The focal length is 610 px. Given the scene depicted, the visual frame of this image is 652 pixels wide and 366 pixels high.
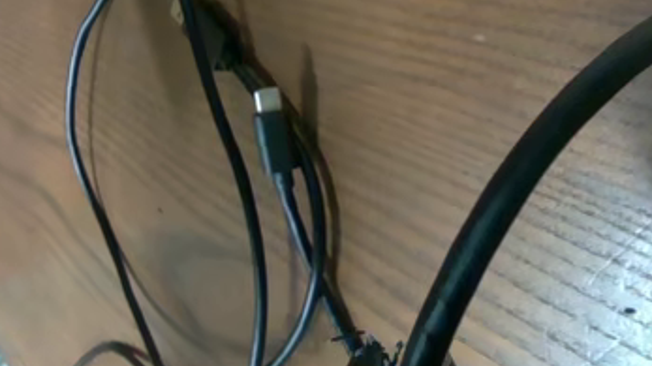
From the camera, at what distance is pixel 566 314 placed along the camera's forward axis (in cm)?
14.3

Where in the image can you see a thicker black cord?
[639, 44]

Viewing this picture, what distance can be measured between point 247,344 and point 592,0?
7.60 inches

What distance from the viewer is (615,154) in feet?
0.419

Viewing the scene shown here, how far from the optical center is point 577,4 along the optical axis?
0.129 meters

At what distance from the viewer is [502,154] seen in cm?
15.0

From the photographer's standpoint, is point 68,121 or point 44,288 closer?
point 68,121

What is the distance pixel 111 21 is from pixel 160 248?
4.46 inches

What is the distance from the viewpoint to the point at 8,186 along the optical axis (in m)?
0.489

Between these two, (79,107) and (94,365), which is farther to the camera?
(94,365)

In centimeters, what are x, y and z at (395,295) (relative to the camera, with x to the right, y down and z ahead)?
(2.2, 3.5, 18.7)

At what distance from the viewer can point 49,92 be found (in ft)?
1.276

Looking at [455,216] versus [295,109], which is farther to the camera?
[295,109]

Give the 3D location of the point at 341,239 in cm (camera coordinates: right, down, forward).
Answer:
(0.6, 1.9, 20.3)

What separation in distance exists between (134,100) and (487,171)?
0.203 meters

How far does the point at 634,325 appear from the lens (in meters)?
0.130

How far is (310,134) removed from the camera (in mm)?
206

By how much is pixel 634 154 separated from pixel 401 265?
7.9 cm
